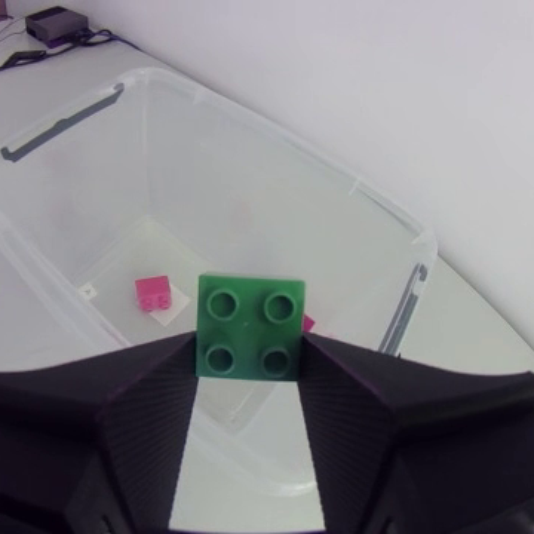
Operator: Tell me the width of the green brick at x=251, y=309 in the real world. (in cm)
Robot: Somewhere near 3.1 cm.
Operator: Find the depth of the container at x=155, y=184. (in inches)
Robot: 13.6 in, roughly.
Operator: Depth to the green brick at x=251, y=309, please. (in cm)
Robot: Its depth is about 9.8 cm.
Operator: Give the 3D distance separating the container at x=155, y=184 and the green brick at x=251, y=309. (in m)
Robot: Roughly 0.282 m in a straight line.
